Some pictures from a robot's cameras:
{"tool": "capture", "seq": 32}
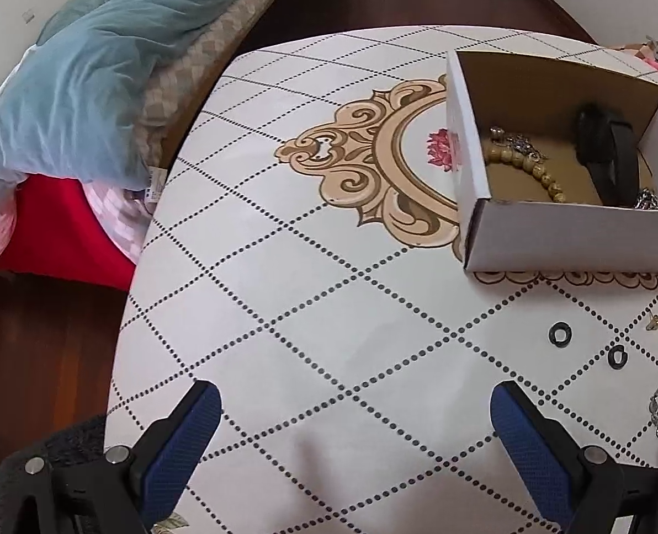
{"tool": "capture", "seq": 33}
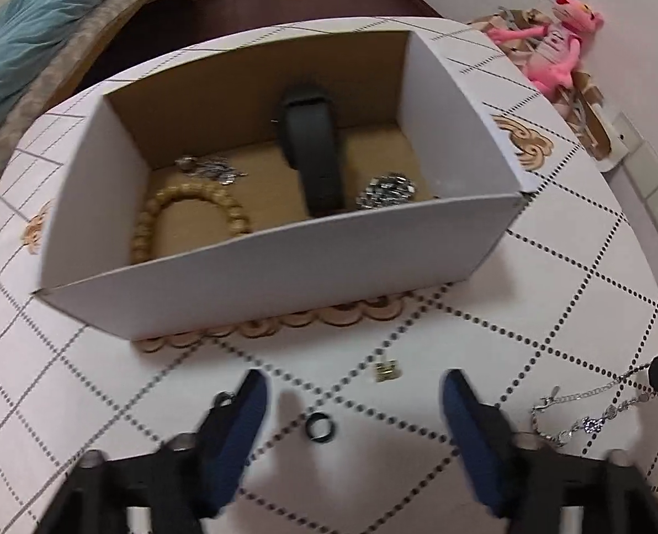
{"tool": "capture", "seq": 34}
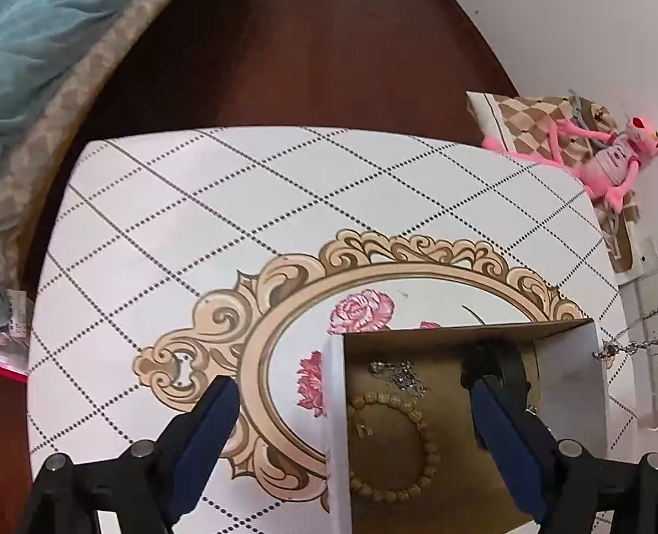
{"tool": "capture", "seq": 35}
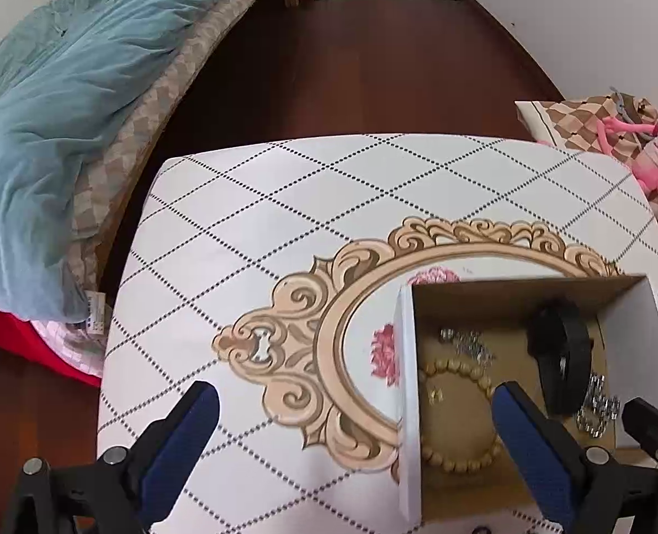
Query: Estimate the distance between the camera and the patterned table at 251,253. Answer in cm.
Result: 27.6 cm
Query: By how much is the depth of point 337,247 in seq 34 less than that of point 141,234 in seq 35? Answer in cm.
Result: 4.8 cm
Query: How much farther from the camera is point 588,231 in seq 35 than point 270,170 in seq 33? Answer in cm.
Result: 5.8 cm
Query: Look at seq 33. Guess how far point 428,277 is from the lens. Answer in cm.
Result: 14.6 cm
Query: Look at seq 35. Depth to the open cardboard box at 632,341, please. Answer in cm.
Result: 16.5 cm
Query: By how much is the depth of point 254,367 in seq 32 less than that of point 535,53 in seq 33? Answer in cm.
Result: 34.0 cm
